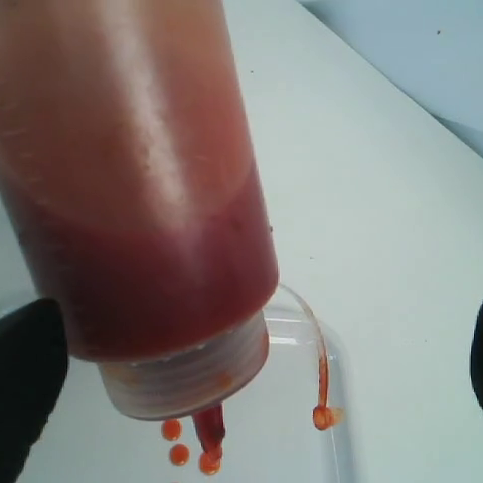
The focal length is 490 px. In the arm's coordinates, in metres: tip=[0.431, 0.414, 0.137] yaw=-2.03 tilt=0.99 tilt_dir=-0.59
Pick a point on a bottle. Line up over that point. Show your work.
Bottle: pixel (106, 106)
Going straight down, the gripper lands at: (193, 469)
Gap right in the picture ≈ -0.043 m
Gap up in the picture ≈ 0.037 m
Picture right, in the arm's axes = (cos(yaw), sin(yaw)) = (cos(-2.03), sin(-2.03)) = (-0.443, -0.896)
Picture up, in the arm's axes = (-sin(yaw), cos(yaw)) = (0.896, -0.443)
Move = gap right × picture right + gap up × picture up = -0.043 × (-0.443, -0.896) + 0.037 × (0.896, -0.443) = (0.052, 0.022) m
Goal = tip + move = (0.431, 0.414) + (0.052, 0.022) = (0.483, 0.436) m
Distance to move = √(0.052² + 0.022²) = 0.056 m
Lined up before the move (within 0.02 m)? 0.056 ≥ 0.02, so no
